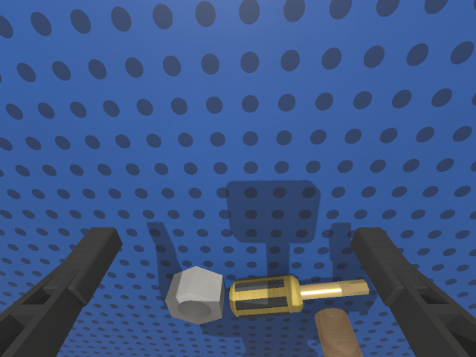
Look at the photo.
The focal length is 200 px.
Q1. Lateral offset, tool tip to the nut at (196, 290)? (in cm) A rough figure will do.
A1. 3 cm to the left

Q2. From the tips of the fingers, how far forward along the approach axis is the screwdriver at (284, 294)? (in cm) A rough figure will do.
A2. roughly 1 cm

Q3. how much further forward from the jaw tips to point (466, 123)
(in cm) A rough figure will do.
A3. roughly 3 cm

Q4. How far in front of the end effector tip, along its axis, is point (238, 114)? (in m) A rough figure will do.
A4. roughly 0.03 m

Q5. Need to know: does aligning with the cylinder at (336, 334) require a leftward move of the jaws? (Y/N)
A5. N

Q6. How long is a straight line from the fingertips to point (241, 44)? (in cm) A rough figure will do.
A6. roughly 8 cm

